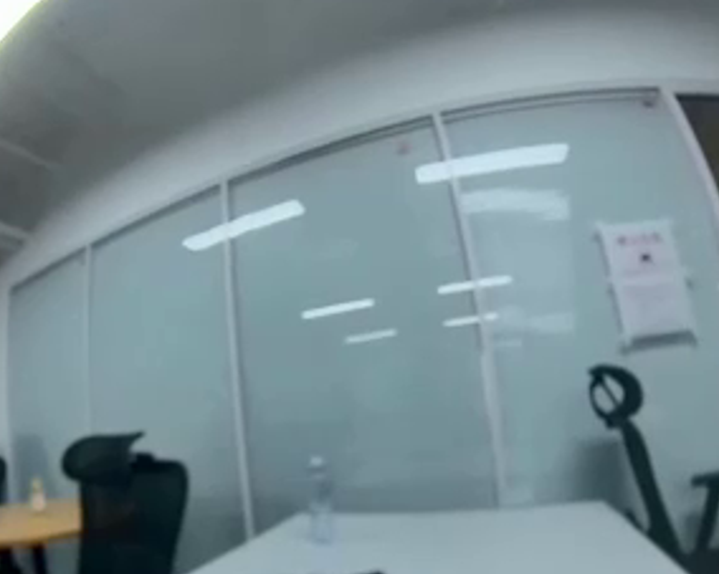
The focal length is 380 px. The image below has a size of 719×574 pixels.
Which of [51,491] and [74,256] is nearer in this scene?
[51,491]

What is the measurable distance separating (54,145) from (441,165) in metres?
3.231

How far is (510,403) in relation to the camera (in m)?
1.347

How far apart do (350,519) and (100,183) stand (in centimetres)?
277.6

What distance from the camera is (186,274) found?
1.923m

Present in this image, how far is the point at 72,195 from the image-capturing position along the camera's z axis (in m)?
2.535

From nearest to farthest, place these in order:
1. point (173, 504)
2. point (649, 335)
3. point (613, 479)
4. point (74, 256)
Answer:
point (173, 504)
point (613, 479)
point (649, 335)
point (74, 256)

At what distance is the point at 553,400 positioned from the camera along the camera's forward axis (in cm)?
131.3

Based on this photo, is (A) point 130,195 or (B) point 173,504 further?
(A) point 130,195

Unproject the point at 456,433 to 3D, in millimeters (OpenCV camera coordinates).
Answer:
(382, 535, 1354)

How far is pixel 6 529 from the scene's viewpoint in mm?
907

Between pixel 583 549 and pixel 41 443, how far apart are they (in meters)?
3.044

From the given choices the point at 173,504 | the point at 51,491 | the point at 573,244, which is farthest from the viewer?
the point at 51,491

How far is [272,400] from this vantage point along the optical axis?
1.584 m

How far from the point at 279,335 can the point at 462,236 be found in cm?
87.8

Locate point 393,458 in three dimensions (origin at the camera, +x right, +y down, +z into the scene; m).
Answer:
(0.148, 0.658, 1.377)

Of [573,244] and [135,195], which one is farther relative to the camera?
[135,195]

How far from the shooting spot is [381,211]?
1722mm

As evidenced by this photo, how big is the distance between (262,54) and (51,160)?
1.909 meters

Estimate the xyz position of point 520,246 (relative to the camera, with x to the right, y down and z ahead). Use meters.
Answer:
(0.633, -0.176, 1.526)

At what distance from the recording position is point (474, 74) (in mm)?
1841

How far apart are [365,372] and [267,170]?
117.0 centimetres

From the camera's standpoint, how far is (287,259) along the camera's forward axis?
1.775 metres
